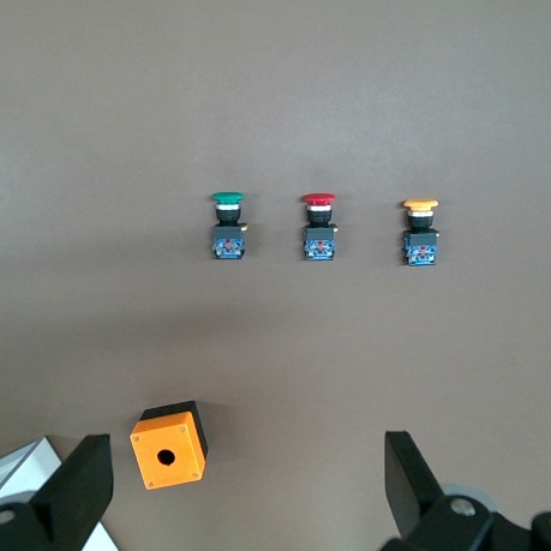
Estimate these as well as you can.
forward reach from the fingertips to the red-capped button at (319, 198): 39.5 cm
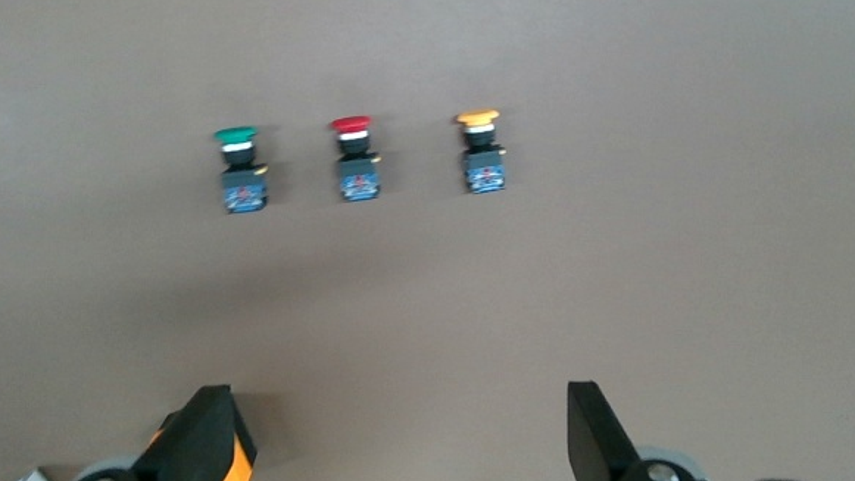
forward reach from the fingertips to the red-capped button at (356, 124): 38.1 cm
